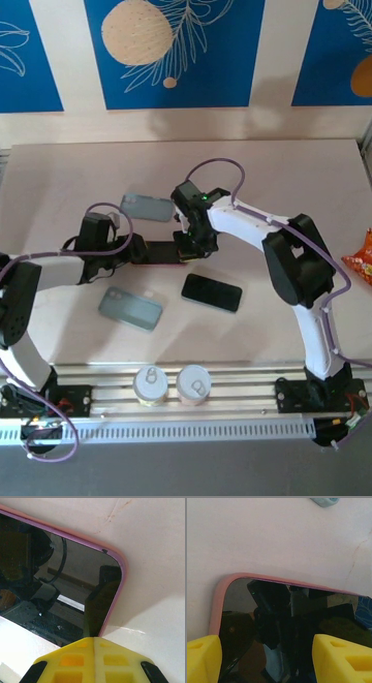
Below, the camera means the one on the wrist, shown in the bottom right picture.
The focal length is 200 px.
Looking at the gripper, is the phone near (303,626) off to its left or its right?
The answer is right.
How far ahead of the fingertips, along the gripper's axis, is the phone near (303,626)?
About 0.027 m along the axis.
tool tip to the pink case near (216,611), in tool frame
0.024 m to the left, 0.012 m up and 0.009 m forward to reach the pink case near (216,611).
